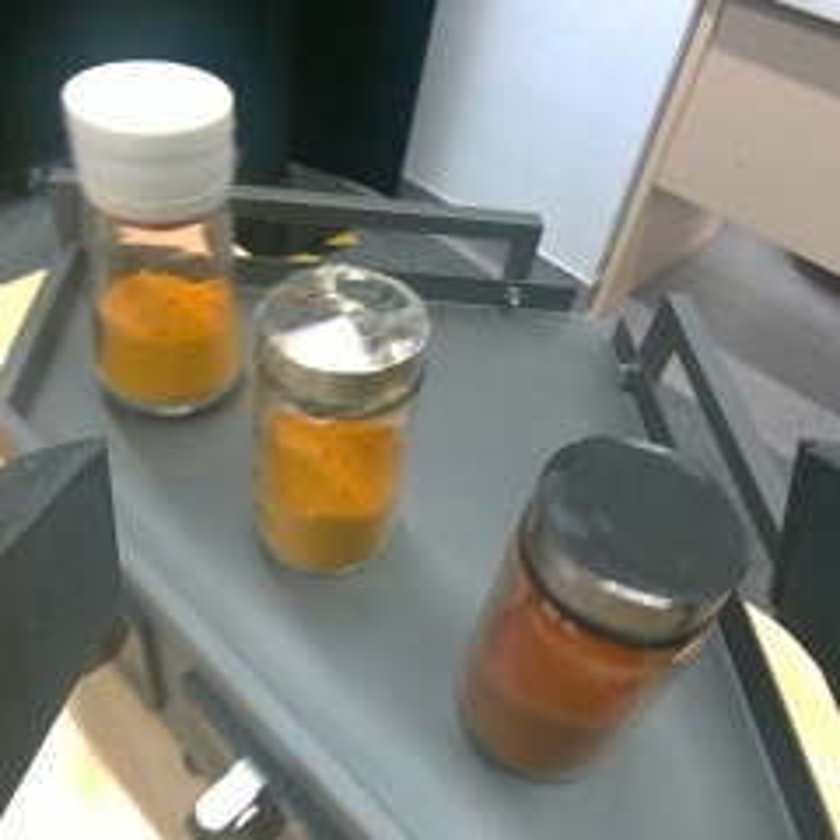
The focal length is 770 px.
[request] With x increasing rightward in the image, would sorting the list [the metal-lidded jar located at [337, 421], the white-lidded jar located at [152, 239]] by descending x leave it unchanged?
[reply] yes
[request] Suppose scene points in front of the lens get negative z values. Which object's z is the maximum of the two, the white-lidded jar located at [152, 239] or the dark-lidded jar located at [600, 607]?
[reply] the dark-lidded jar
[request] Which thirds line could the dark-lidded jar located at [600, 607] reach without crossing the centre of the frame: left or right?
[reply] right
[request] In a nearest-first ordering of the white-lidded jar located at [152, 239] and the dark-lidded jar located at [600, 607] by distance from the camera, would placing the dark-lidded jar located at [600, 607] second be correct or wrong?
[reply] wrong
[request] Is it wrong to say that the white-lidded jar located at [152, 239] sits right of the dark-lidded jar located at [600, 607] from the camera's point of view?
[reply] yes
